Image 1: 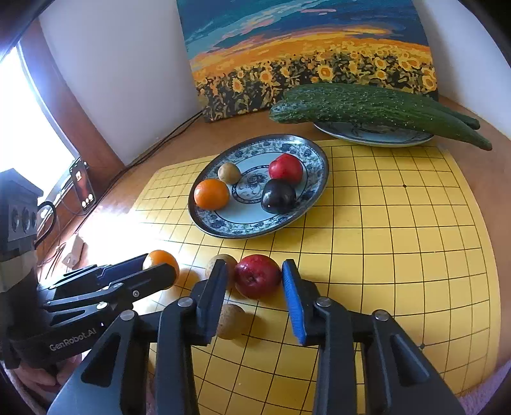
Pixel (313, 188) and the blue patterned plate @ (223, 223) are 0.086 meters apart.
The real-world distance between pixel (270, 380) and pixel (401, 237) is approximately 0.135 meters.
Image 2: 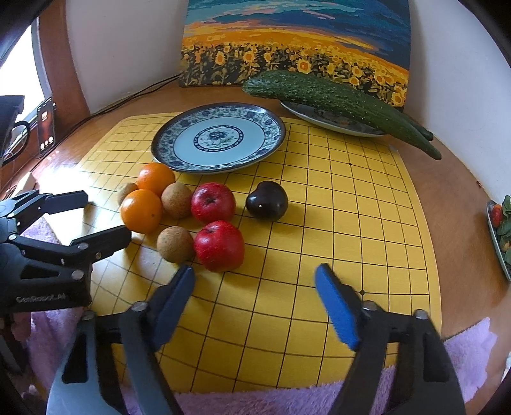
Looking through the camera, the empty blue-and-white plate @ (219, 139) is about 0.203 meters away.
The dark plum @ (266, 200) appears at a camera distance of 0.129 meters.
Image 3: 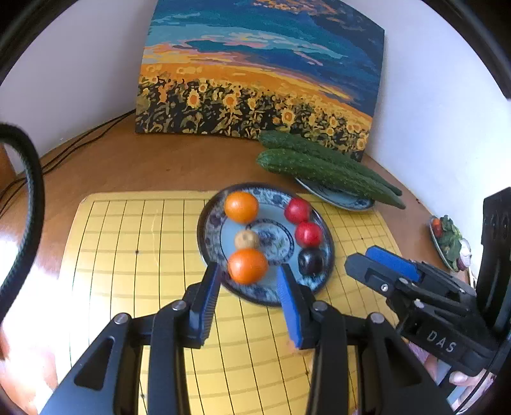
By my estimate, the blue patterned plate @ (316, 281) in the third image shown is 0.177 meters from the camera.
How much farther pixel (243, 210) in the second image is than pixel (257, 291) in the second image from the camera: 0.036 meters.
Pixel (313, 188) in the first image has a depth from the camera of 0.165 meters.
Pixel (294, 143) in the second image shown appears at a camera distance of 0.205 meters.
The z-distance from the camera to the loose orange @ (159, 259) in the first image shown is 0.143 meters.
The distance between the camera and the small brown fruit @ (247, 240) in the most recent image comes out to 0.173 meters.
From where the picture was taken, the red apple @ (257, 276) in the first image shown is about 0.112 meters away.
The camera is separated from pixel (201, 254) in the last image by 0.162 meters.
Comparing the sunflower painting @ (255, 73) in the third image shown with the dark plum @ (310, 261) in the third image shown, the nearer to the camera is the dark plum.
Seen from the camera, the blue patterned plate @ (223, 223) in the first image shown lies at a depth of 0.178 meters.
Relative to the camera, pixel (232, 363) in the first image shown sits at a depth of 0.104 meters.
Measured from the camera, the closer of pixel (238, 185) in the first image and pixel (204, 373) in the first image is pixel (204, 373) in the first image.
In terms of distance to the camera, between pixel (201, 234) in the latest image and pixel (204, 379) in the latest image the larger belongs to pixel (201, 234) in the latest image.
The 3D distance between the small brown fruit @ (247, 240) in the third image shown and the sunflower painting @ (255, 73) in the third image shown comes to 0.284 meters.
